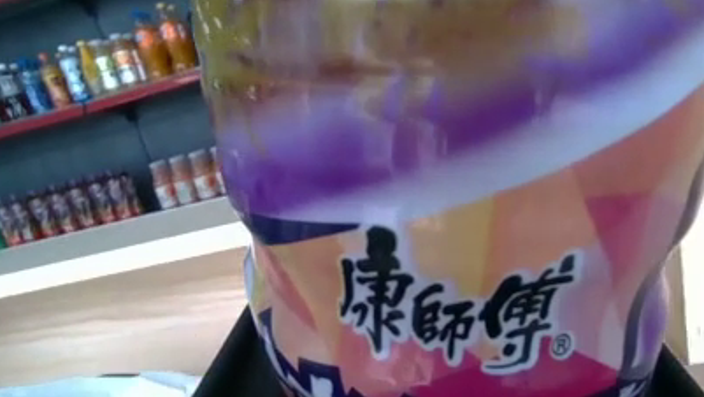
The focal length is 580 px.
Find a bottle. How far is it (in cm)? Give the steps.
Position in the image: (174, 32)
Edges: (165, 4), (186, 69)
Size in pixels = sqrt((186 - 165)^2 + (69 - 4)^2) = 68 px
Actual size ≈ 23.5 cm
Depth = focal length * actual size / size in pixels = 580 * 23.5 / 68 = 200.4 cm
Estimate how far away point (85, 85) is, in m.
1.98
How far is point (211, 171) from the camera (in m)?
2.06
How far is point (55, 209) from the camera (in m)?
2.10
